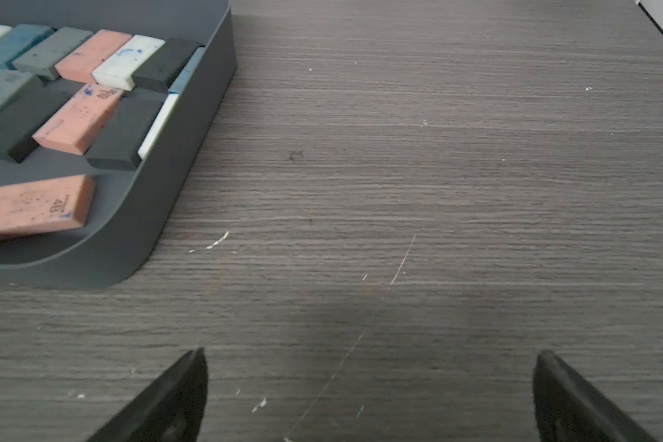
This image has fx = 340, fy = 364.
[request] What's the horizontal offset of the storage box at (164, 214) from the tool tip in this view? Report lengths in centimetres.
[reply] 10.9 cm to the left
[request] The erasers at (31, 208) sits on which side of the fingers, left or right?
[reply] left
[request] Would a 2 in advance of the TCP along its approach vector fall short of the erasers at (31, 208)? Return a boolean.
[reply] true
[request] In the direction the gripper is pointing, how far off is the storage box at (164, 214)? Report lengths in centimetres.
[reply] about 7.9 cm
